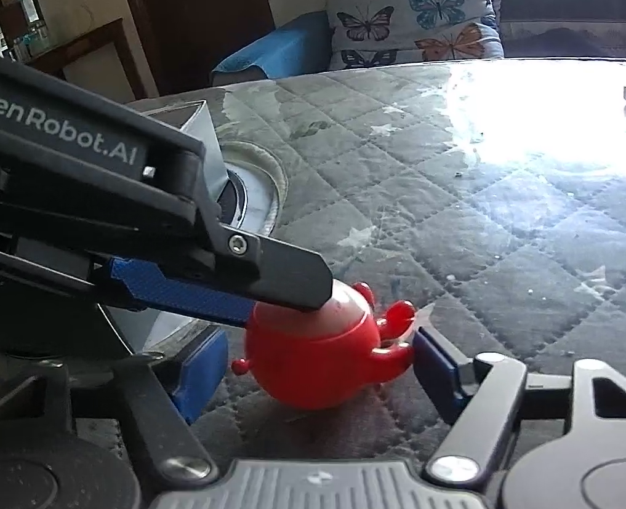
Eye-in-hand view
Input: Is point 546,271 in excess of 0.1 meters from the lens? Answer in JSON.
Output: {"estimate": true}
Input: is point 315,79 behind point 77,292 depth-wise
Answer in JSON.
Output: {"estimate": true}
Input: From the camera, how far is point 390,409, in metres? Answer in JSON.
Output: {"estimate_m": 0.164}
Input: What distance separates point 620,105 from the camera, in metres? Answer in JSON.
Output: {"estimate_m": 0.307}
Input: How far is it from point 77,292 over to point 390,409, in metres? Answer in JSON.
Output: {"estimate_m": 0.121}
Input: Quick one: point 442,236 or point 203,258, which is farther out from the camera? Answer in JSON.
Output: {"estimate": "point 442,236"}
